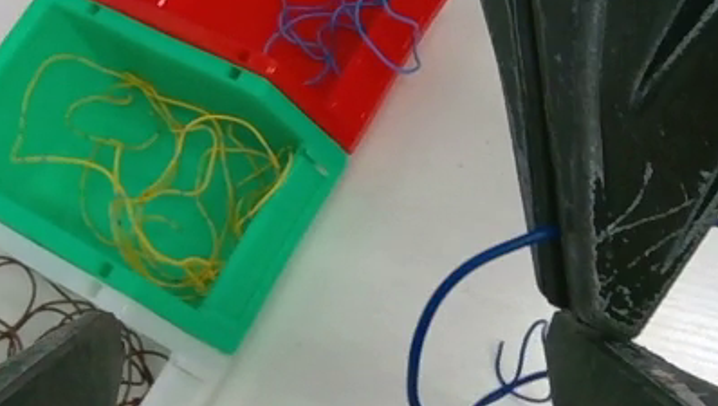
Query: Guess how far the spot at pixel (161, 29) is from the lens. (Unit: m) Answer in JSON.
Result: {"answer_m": 0.391}
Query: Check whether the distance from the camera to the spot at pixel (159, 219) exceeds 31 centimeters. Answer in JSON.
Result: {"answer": true}
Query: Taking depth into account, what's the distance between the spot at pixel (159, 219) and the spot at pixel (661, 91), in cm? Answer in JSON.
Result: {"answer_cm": 36.2}
